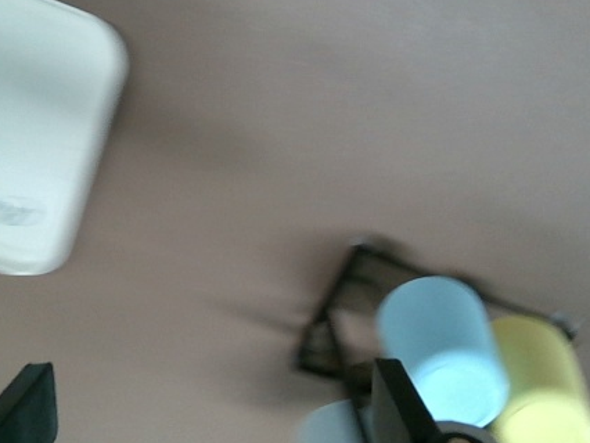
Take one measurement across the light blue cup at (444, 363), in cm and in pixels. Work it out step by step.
True size ~ 9.4 cm
Endpoints: (417, 279), (464, 422)
Apparent size = sqrt((464 - 417)**2 + (422 - 279)**2) = 151 px
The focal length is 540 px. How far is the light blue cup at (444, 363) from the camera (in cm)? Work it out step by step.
Depth = focal length * true size / apparent size = 540 * 9.4 / 151 = 33.6 cm
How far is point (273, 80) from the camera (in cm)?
40.8
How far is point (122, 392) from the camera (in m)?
0.50
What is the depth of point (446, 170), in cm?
44.0
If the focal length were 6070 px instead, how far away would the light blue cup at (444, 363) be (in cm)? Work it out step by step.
Depth = focal length * true size / apparent size = 6070 * 9.4 / 151 = 377.9 cm
